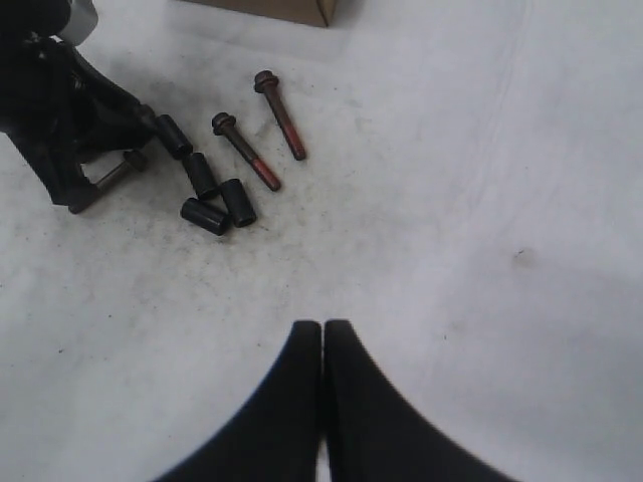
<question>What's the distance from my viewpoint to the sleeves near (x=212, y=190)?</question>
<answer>37 centimetres from the camera.</answer>
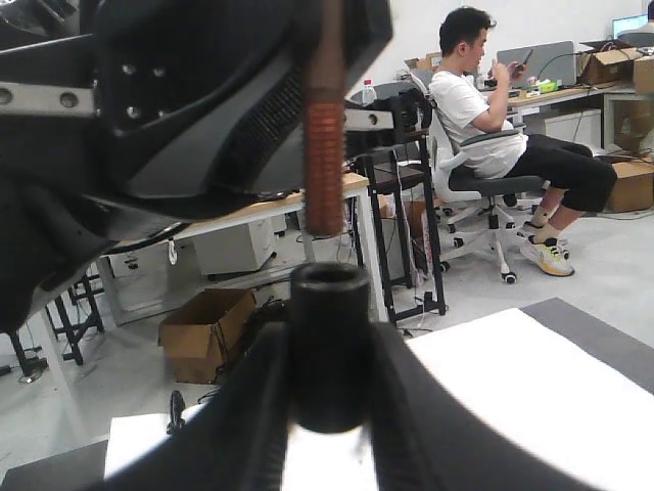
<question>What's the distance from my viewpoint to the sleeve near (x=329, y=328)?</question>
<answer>10 centimetres from the camera.</answer>
